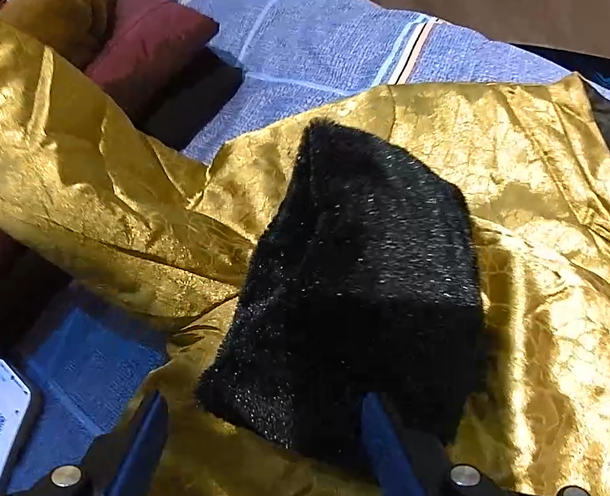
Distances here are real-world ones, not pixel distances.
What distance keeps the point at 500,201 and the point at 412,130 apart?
0.059 meters

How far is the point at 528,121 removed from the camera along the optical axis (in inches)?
7.95

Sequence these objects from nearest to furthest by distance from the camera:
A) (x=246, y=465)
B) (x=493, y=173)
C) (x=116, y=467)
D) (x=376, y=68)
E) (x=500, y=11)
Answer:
(x=116, y=467) → (x=246, y=465) → (x=493, y=173) → (x=376, y=68) → (x=500, y=11)

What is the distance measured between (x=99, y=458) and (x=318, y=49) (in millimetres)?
314

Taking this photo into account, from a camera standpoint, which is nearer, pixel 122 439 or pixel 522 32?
pixel 122 439

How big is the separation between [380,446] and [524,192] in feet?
0.509

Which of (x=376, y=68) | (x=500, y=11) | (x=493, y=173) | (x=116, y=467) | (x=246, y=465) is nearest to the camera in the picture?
(x=116, y=467)

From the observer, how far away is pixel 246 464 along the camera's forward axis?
0.483ft

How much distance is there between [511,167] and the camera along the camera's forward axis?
19.4 cm

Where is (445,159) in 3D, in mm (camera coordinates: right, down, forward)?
(73, -47, 200)

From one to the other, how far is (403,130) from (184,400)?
17.3 cm

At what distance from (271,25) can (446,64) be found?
0.165m

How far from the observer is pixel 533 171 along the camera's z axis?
0.627 ft

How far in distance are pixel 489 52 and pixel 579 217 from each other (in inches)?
6.08

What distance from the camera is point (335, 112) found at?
8.87 inches

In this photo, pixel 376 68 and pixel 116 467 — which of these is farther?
pixel 376 68

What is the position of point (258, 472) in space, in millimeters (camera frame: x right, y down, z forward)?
(-18, 90, 145)

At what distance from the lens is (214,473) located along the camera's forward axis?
147 millimetres

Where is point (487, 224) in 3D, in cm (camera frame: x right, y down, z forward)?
(8.8, -1.3, 18.3)

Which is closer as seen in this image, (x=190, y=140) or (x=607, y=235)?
(x=607, y=235)

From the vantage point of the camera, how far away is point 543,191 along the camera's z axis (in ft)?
0.611

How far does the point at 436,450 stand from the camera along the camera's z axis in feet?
0.266

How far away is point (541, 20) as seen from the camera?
33.02 inches
